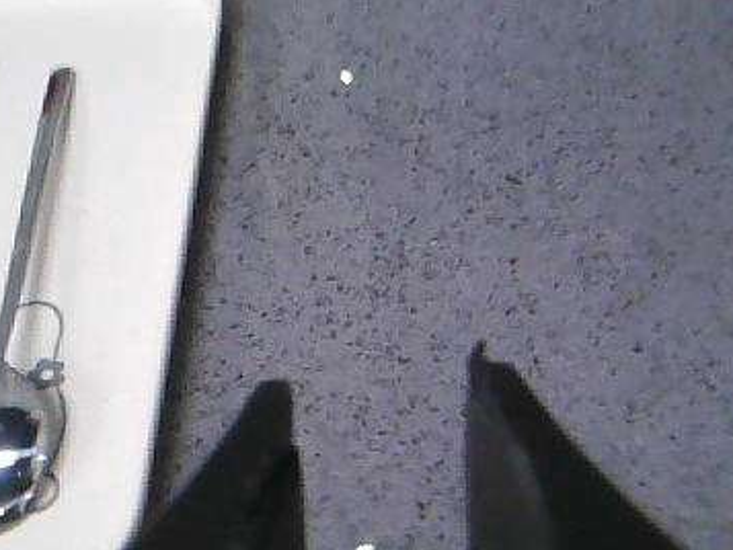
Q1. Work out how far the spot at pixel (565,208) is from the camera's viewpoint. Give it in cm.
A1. Estimated at 33.9 cm.

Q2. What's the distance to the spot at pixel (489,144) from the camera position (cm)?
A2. About 35.7 cm.

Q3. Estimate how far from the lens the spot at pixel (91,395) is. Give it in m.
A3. It's roughly 0.319 m from the lens.

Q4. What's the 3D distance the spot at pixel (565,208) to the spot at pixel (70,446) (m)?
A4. 0.174 m

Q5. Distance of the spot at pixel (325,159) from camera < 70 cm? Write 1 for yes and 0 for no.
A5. 1

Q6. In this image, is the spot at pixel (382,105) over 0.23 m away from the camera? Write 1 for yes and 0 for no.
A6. 1

